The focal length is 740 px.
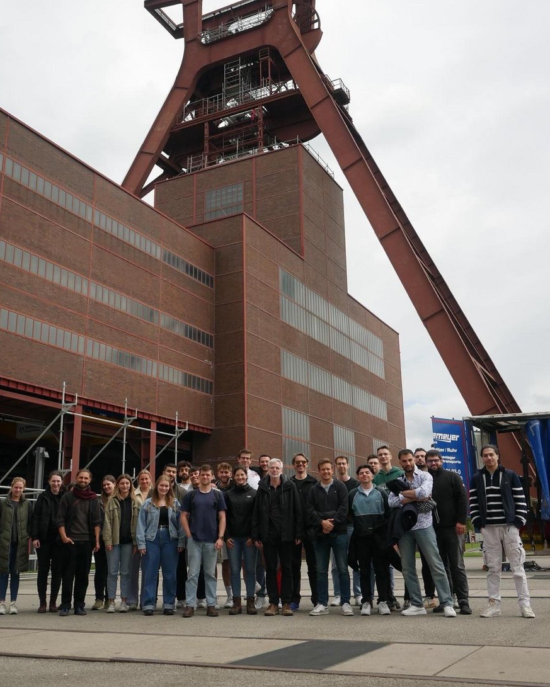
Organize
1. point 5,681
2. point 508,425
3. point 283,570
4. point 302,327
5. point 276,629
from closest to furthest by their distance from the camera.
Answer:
point 5,681
point 276,629
point 283,570
point 508,425
point 302,327

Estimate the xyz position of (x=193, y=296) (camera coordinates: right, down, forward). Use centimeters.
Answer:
(-488, -284, 4409)

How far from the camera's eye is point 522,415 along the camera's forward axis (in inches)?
638

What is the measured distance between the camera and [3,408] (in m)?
34.5

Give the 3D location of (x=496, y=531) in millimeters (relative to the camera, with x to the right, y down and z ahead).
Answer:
(2663, 2268, 8884)

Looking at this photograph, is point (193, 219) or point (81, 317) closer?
point (81, 317)

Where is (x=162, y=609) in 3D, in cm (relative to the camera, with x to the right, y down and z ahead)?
(-162, 382, 1061)

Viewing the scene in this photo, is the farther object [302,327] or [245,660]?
[302,327]

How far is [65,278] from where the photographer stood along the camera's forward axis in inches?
1364

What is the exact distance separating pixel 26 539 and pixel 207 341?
112 feet

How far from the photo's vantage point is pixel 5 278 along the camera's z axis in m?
31.3

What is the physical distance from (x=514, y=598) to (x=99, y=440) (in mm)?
36823

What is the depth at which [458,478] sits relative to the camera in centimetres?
938

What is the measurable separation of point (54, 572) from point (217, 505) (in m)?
2.63

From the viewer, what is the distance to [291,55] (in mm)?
53772

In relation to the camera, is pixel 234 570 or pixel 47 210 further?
pixel 47 210

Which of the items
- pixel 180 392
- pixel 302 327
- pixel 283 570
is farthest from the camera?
pixel 302 327

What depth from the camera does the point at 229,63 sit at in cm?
5915

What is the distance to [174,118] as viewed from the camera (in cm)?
5646

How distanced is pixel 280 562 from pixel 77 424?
2639 centimetres

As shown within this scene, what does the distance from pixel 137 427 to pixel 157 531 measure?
27638 millimetres

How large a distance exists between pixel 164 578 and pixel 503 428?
10.0 meters

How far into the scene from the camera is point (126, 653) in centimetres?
649
